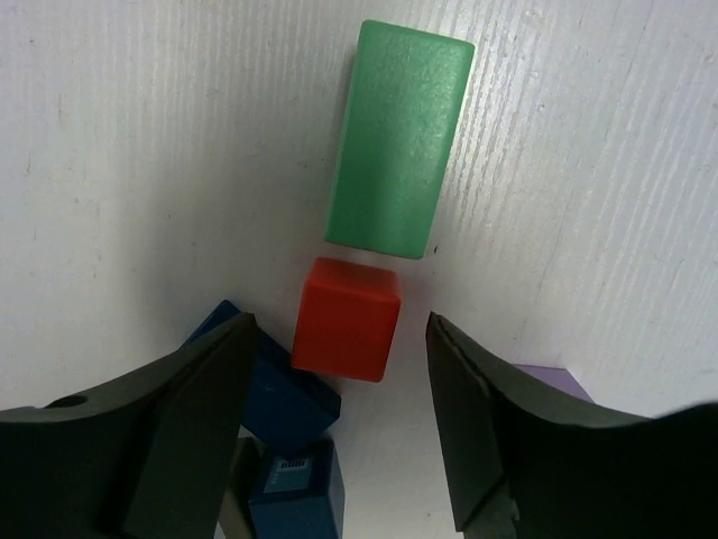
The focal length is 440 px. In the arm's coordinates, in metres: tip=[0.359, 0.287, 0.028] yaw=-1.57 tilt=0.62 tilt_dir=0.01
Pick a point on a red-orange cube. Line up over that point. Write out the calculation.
Red-orange cube: pixel (350, 308)
Where the gripper would land: (340, 325)
Gap right in the image ≈ 0.004 m
Gap up in the image ≈ 0.011 m
Image right, in the arm's axes = (cos(yaw), sin(yaw)) = (cos(-1.57), sin(-1.57)) = (0.001, -1.000)
Image up, in the arm's axes = (-sin(yaw), cos(yaw)) = (1.000, 0.001)
Move = gap right · image right + gap up · image up = 0.004 · (0.001, -1.000) + 0.011 · (1.000, 0.001) = (0.011, -0.004) m
Goal = tip + move = (0.359, 0.287) + (0.011, -0.004) = (0.370, 0.283) m
Distance to move = √(0.011² + (-0.004)²) = 0.012 m
Lined up to begin with (within 0.02 m)? 0.012 < 0.02, so yes
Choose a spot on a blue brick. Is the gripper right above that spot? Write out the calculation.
Blue brick: pixel (290, 407)
Where the gripper would land: (340, 325)
Gap right in the image ≈ -0.019 m
Gap up in the image ≈ -0.033 m
Image right, in the arm's axes = (cos(yaw), sin(yaw)) = (cos(-1.57), sin(-1.57)) = (0.001, -1.000)
Image up, in the arm's axes = (-sin(yaw), cos(yaw)) = (1.000, 0.001)
Move = gap right · image right + gap up · image up = -0.019 · (0.001, -1.000) + (-0.033) · (1.000, 0.001) = (-0.033, 0.019) m
Goal = tip + move = (0.359, 0.287) + (-0.033, 0.019) = (0.326, 0.306) m
Distance to move = √((-0.033)² + 0.019²) = 0.038 m
Lined up (within 0.02 m)? 0.038 ≥ 0.02, so no
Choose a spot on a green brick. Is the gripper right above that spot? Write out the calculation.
Green brick: pixel (410, 75)
Where the gripper would land: (340, 325)
Gap right in the image ≈ 0.019 m
Gap up in the image ≈ 0.075 m
Image right, in the arm's axes = (cos(yaw), sin(yaw)) = (cos(-1.57), sin(-1.57)) = (0.001, -1.000)
Image up, in the arm's axes = (-sin(yaw), cos(yaw)) = (1.000, 0.001)
Move = gap right · image right + gap up · image up = 0.019 · (0.001, -1.000) + 0.075 · (1.000, 0.001) = (0.075, -0.019) m
Goal = tip + move = (0.359, 0.287) + (0.075, -0.019) = (0.434, 0.268) m
Distance to move = √(0.075² + (-0.019)²) = 0.077 m
Lined up (within 0.02 m)? 0.077 ≥ 0.02, so no
